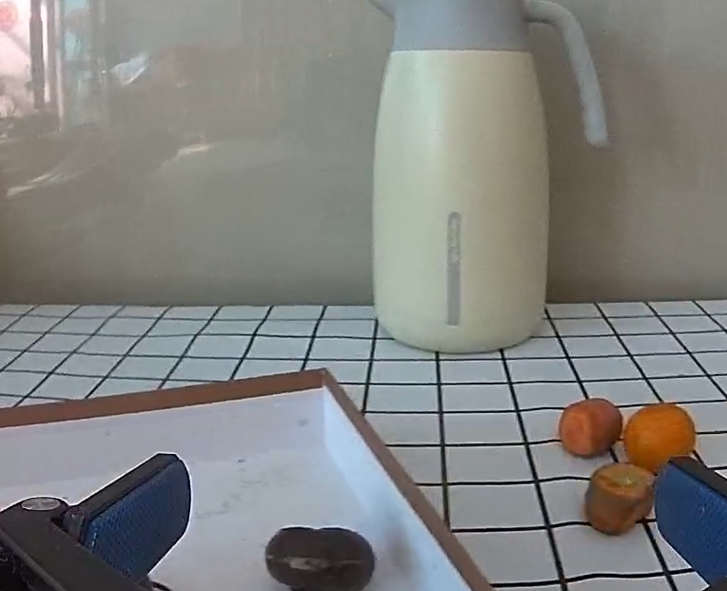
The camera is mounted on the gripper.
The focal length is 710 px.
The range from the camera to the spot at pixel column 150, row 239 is 65.6 cm.
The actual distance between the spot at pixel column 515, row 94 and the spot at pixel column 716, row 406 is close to 25.0 cm.
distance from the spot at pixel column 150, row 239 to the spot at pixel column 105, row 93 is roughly 14.5 cm
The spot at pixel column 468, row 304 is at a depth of 49.4 cm.
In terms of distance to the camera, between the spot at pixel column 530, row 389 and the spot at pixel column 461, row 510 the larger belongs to the spot at pixel column 530, row 389.
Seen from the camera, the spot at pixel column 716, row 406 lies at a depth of 41.0 cm.
